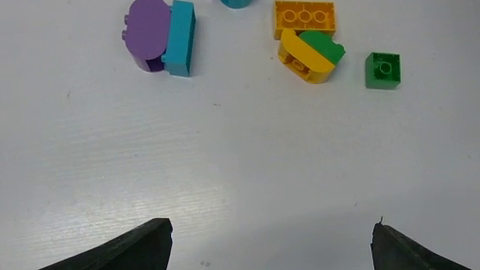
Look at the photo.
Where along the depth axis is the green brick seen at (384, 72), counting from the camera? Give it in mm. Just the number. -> 388
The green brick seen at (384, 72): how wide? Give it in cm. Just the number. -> 3.7
